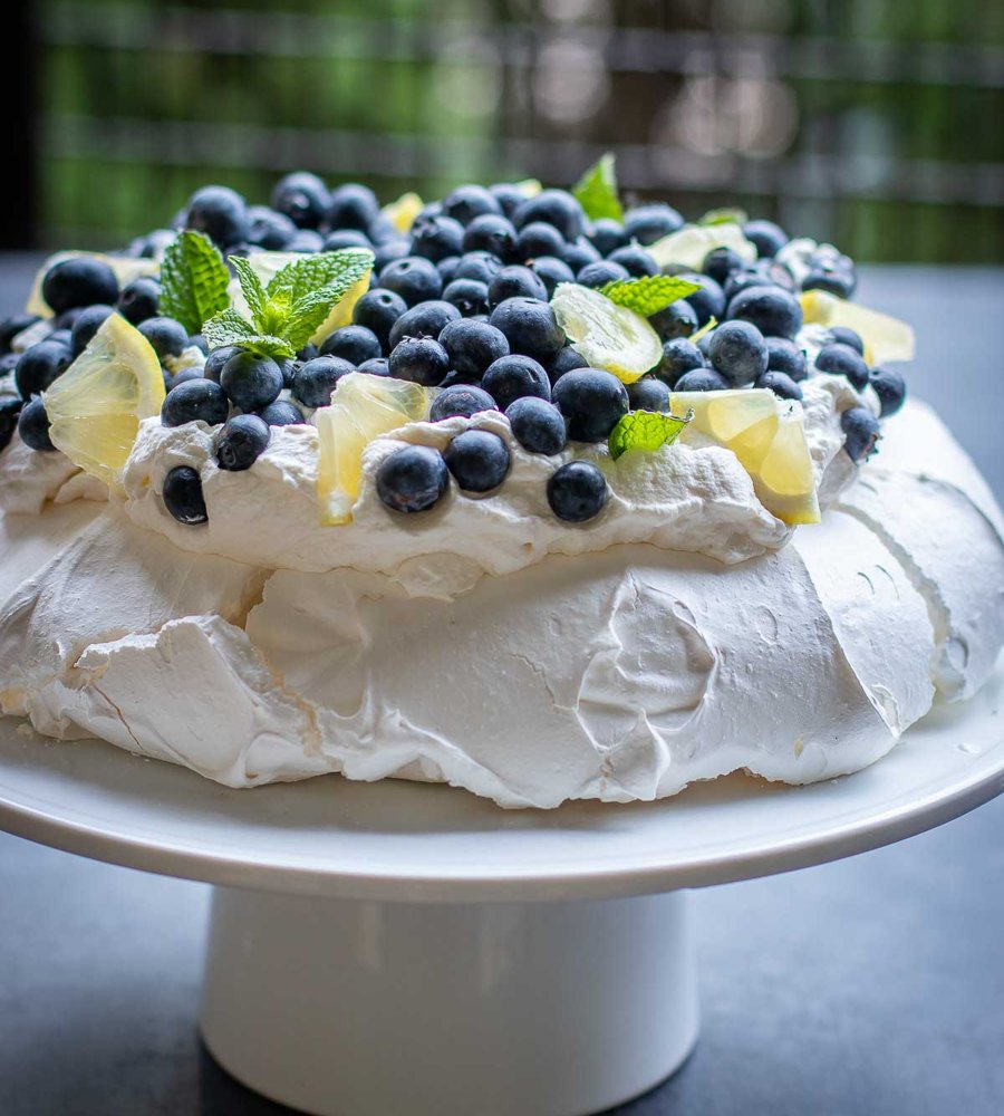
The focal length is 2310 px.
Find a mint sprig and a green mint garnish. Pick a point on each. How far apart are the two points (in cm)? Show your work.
Mint sprig: at (648, 292), depth ≈ 56.4 cm
Green mint garnish: at (193, 280), depth ≈ 58.3 cm
Gap in the image plane ≈ 11.4 cm
Depth gap = 58.3 - 56.4 = 1.9 cm
Total distance = √(gap in the image plane² + depth gap²) = √(11.4² + 1.9²) = 11.6 cm
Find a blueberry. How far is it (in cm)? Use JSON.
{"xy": [590, 403], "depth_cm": 52.3}
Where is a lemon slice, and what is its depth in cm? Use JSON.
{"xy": [105, 398], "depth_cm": 55.8}
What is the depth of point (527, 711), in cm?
50.7
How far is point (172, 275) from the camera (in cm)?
58.4
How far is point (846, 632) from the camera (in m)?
0.534
